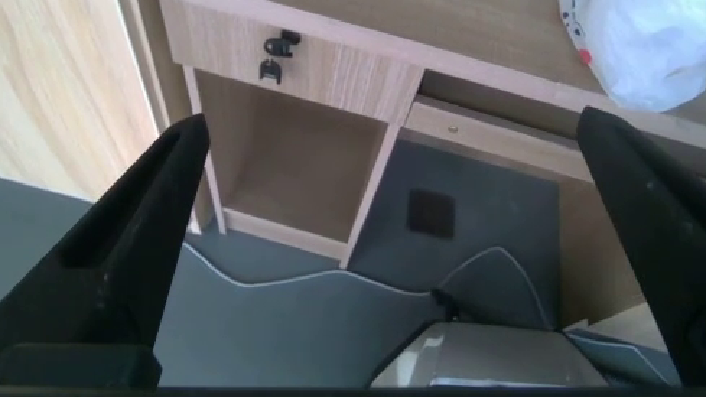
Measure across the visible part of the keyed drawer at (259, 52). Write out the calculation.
Real span ≈ 28.6 cm
Edges: (168, 27), (413, 95)
Span in the image = sqrt((413 - 168)^2 + (95 - 27)^2) = 254 px
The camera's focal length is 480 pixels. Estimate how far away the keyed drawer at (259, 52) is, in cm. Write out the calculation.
Depth = focal length * real span / span in the image = 480 * 28.6 / 254 = 54.0 cm
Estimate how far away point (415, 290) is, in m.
1.04
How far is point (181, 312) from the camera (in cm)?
96.8
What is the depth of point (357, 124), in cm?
111.7
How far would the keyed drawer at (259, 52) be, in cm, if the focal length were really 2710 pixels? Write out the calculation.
Depth = focal length * real span / span in the image = 2710 * 28.6 / 254 = 305.1 cm
